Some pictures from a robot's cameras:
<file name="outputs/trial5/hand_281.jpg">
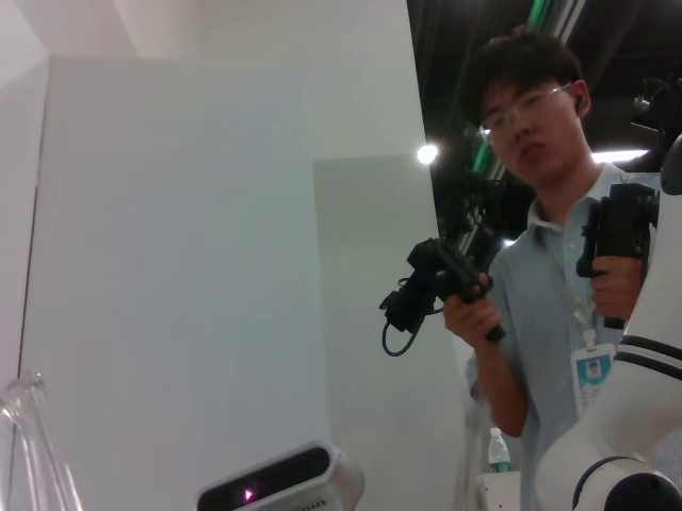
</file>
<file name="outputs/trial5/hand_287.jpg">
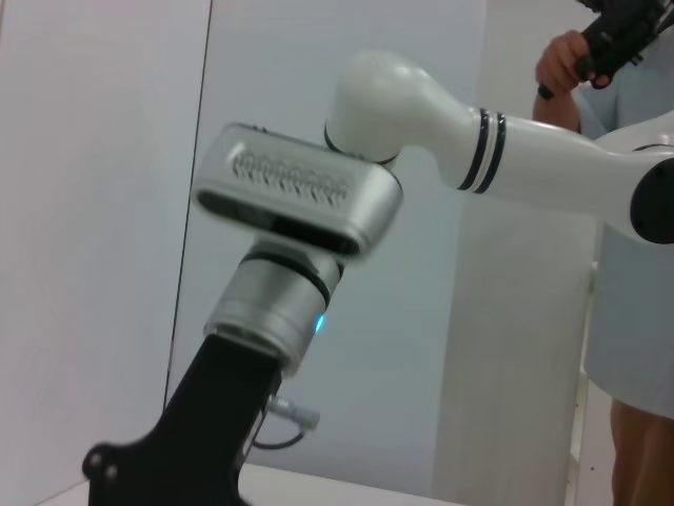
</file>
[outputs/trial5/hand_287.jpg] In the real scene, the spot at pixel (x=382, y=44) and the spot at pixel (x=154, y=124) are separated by 340 millimetres, point to point.
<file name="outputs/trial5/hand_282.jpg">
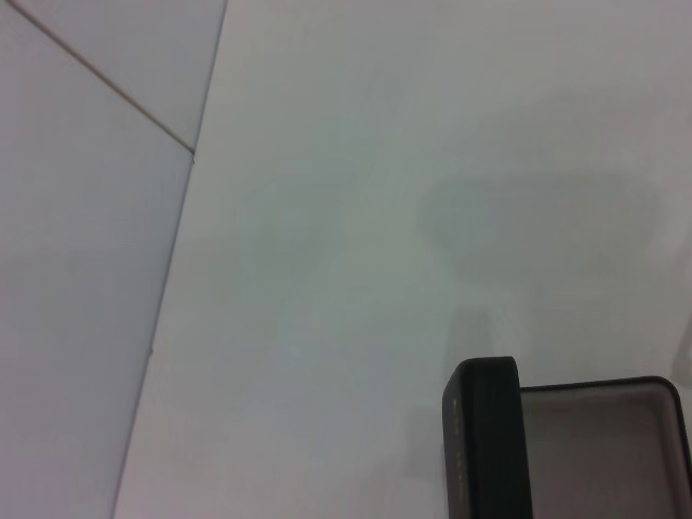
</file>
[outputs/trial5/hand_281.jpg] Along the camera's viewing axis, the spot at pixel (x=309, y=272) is 919 millimetres out.
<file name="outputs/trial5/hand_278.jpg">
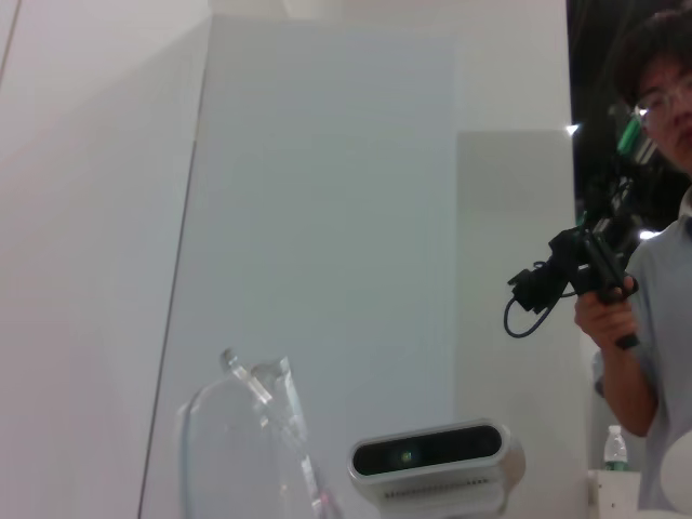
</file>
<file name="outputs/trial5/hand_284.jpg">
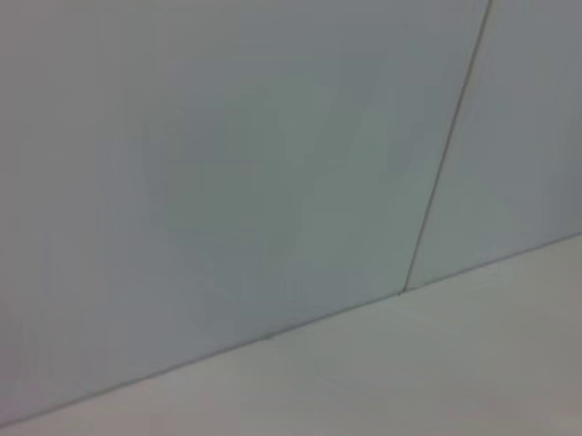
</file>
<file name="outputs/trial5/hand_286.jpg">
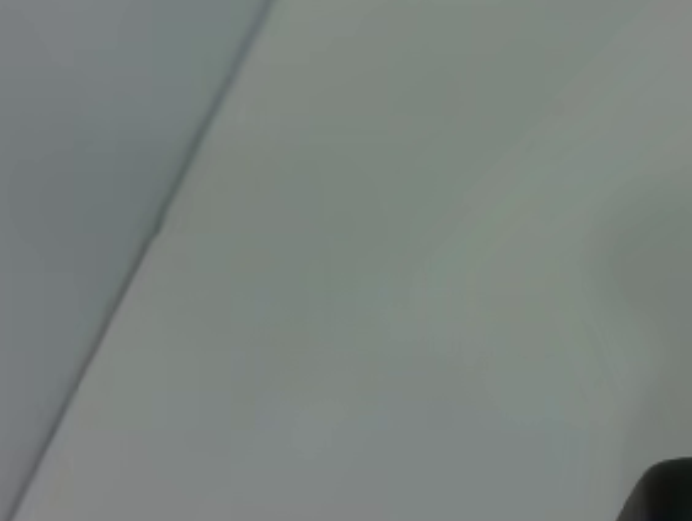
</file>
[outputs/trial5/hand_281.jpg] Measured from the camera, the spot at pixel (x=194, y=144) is 969 millimetres away.
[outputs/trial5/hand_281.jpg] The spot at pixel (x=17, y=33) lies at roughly 889 millimetres from the camera.
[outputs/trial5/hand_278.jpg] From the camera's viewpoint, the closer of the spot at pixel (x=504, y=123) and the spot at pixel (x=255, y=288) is the spot at pixel (x=255, y=288).
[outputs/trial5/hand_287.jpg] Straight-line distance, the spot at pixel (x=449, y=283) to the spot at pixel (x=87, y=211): 482 millimetres.
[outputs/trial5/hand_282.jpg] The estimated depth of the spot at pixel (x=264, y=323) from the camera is 378 millimetres.
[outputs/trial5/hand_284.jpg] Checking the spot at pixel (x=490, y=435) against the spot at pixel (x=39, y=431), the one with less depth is the spot at pixel (x=39, y=431).
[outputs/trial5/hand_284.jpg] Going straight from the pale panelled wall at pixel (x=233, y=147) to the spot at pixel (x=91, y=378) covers 137 millimetres.
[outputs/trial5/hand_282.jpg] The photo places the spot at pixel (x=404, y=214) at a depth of 361 millimetres.
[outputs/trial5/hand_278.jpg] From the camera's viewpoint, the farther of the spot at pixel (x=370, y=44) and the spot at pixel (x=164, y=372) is the spot at pixel (x=370, y=44).
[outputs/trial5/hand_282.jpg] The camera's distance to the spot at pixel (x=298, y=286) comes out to 377 millimetres.
